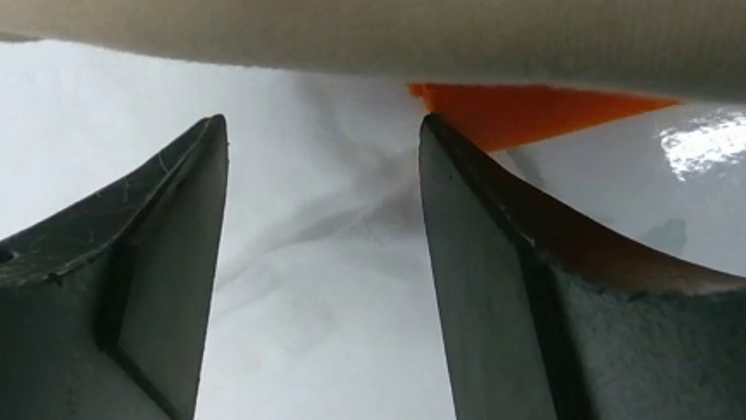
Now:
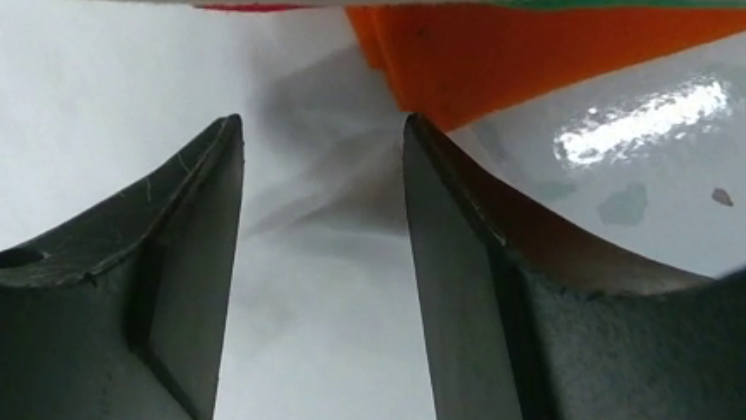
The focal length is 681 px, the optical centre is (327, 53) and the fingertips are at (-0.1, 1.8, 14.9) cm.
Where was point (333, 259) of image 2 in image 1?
[373, 268]
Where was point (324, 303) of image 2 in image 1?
[365, 310]
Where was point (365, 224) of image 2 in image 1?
[404, 236]
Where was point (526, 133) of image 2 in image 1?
[564, 163]
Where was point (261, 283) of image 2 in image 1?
[307, 288]
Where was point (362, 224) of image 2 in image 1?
[402, 236]
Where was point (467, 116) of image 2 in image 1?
[504, 142]
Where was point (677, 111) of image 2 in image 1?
[720, 150]
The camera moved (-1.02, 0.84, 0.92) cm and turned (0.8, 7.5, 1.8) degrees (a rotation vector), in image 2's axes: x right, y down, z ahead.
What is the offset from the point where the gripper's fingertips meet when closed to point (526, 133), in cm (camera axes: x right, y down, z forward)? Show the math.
Match in image 1: (564, 163)
Lens distortion: small
Corrected for the turn = (564, 163) rotated by (-0.8, -7.5, -1.8) degrees = (472, 163)
Shift in x = 472 - 526 = -54 px
Pixels from centre = 472 - 327 = 145 px
Depth = (focal length × move right - pixels from centre × move ahead) / shift = (681 × (-1.02) - 145 × 0.92) / (-54) = (-694.62 - 133.4) / (-54) = -828.02 / (-54) = 15.3 cm
Right of the camera = (x - centre x) × depth / focal length = (526 - 327) × 15.3 / 681 = 4.5 cm
Down from the camera = (y - centre y) × depth / focal length = (133 - 53) × 15.3 / 681 = 1.8 cm
Offset = (right, down, depth) - fingertips = (4.5, 1.8, 15.3) - (-0.1, 1.8, 14.9) = (4.6, 0.0, 0.4) cm
If I closed now, would that point be between the fingertips? maybe
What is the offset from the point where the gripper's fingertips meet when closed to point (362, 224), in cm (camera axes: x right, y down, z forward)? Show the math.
Match in image 1: (402, 236)
Lens distortion: small
Corrected for the turn = (402, 236) rotated by (-0.8, -7.5, -1.8) degrees = (319, 244)
Shift in x = 319 - 362 = -43 px
Pixels from centre = 319 - 327 = -8 px
Depth = (focal length × move right - pixels from centre × move ahead) / shift = (681 × (-1.02) - (-8) × 0.92) / (-43) = (-694.62 - (-7.36)) / (-43) = -687.26 / (-43) = 16.0 cm
Right of the camera = (x - centre x) × depth / focal length = (362 - 327) × 16.0 / 681 = 0.8 cm
Down from the camera = (y - centre y) × depth / focal length = (224 - 53) × 16.0 / 681 = 4.0 cm
Offset = (right, down, depth) - fingertips = (0.8, 4.0, 16.0) - (-0.1, 1.8, 14.9) = (0.9, 2.2, 1.1) cm
If I closed now, would that point be between the fingertips? no
